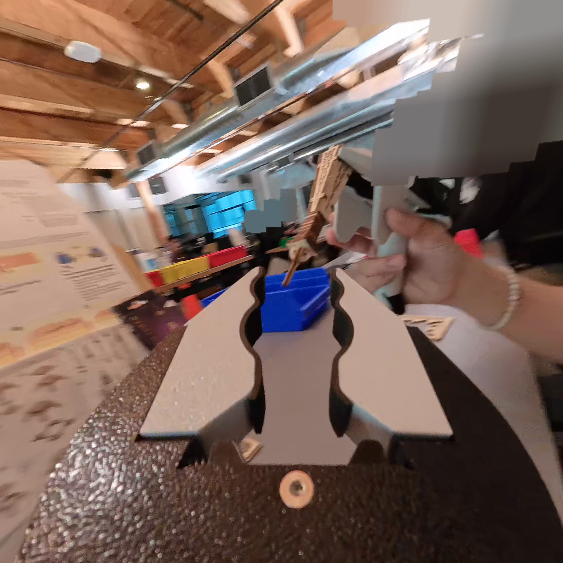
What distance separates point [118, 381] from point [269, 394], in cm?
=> Approximately 22.3 centimetres.
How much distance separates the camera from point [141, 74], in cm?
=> The depth is 427.0 centimetres.
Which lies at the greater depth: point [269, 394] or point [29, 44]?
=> I'd go with point [29, 44].
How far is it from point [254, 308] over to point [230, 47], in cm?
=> It comes to 524.5 centimetres.
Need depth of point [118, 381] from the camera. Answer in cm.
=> About 41.5 centimetres from the camera.
